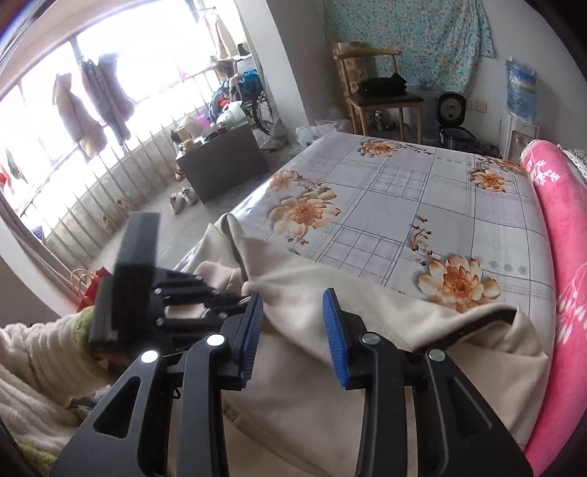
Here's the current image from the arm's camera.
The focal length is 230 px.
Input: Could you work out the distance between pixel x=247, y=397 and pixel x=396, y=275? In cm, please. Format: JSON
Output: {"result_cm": 21.8}
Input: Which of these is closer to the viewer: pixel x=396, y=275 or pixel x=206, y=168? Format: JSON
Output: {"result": "pixel x=396, y=275"}
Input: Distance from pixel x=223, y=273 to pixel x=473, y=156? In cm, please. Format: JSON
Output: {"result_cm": 57.0}
